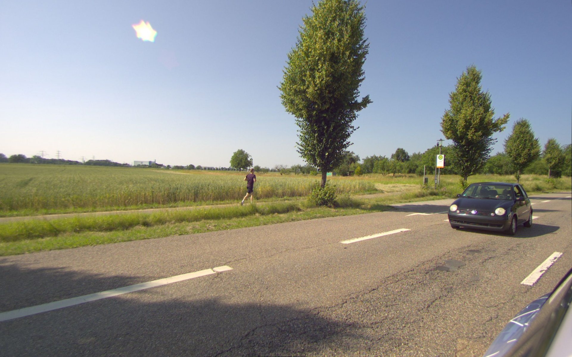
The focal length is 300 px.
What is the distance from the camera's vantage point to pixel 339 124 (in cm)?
1386

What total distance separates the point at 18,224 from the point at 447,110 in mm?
30874

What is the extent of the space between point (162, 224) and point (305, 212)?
5592mm

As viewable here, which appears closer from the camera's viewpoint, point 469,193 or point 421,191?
point 469,193

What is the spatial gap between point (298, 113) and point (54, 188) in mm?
12248

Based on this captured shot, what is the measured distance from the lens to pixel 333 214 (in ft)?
39.4

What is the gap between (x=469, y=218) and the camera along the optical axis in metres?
8.37

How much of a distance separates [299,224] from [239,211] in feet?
10.7

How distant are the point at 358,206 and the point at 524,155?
38.2 meters

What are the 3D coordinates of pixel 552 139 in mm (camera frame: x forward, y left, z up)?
(52736, -48236, 6013)

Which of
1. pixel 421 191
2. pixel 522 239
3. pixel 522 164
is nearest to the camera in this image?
pixel 522 239

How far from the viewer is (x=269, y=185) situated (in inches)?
789

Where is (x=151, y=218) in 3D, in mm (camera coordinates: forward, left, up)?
(9731, 4307, -1377)

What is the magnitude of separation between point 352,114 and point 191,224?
9.44 metres

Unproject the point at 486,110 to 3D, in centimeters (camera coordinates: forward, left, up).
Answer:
(2649, -1828, 561)

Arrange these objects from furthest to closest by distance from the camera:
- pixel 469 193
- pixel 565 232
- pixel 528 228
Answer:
pixel 469 193 → pixel 528 228 → pixel 565 232

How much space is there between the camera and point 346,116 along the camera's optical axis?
14.4 meters

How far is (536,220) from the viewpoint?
1096 centimetres

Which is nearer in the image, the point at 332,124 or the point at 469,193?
the point at 469,193

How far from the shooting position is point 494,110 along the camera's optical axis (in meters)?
26.5

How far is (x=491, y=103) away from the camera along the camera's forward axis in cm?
2619

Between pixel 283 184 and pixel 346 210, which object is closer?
pixel 346 210

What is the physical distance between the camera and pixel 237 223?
949cm
